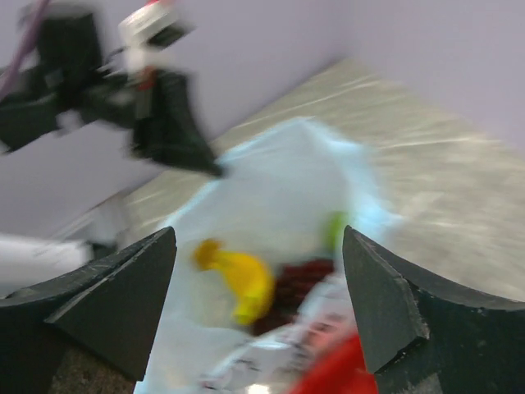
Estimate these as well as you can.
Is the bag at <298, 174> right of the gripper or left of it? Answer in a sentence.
Pretty sure it's right.
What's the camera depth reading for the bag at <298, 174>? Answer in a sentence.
I'd estimate 39.3 cm.
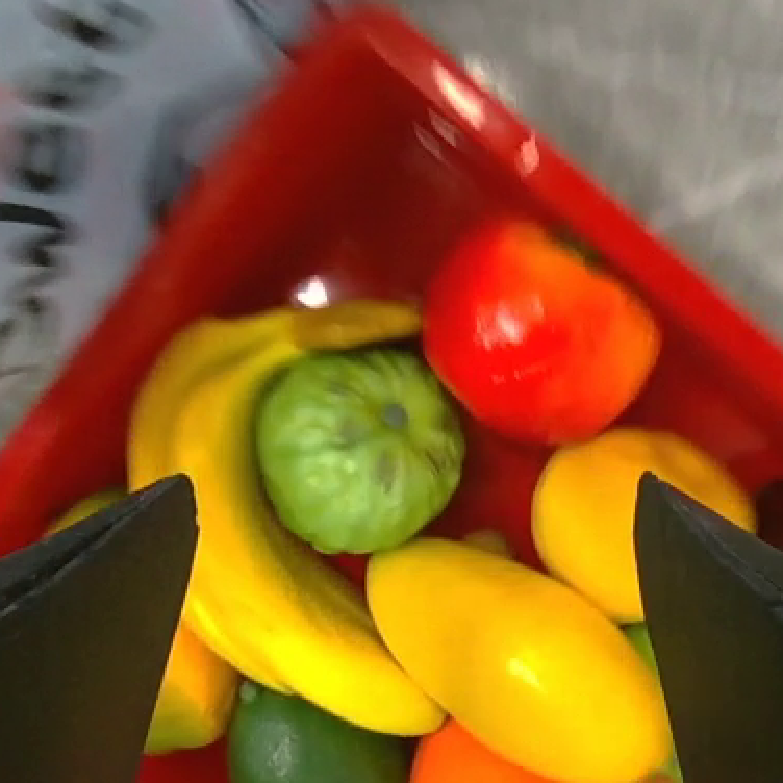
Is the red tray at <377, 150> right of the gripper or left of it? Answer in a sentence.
Pretty sure it's left.
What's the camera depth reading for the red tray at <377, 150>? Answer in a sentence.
I'd estimate 31.7 cm.
